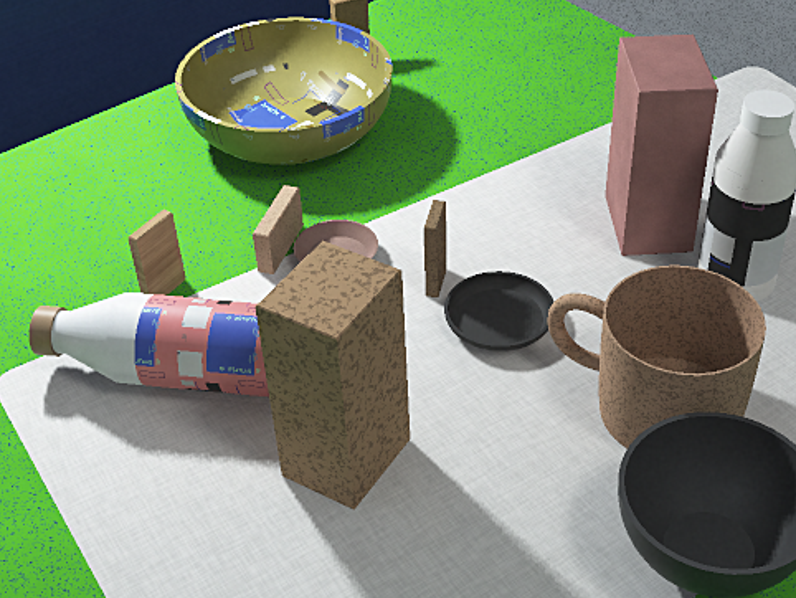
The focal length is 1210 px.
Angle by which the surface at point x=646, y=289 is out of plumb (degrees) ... 0
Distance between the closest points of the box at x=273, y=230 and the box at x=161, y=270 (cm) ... 4.8
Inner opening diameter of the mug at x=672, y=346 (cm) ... 8.7
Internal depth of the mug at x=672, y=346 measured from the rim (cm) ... 7.1
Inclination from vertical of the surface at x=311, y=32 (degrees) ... 6
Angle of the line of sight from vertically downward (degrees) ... 48
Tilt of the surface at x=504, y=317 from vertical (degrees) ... 90
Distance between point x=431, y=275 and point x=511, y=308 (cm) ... 5.6
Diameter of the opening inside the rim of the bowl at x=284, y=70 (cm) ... 15.3
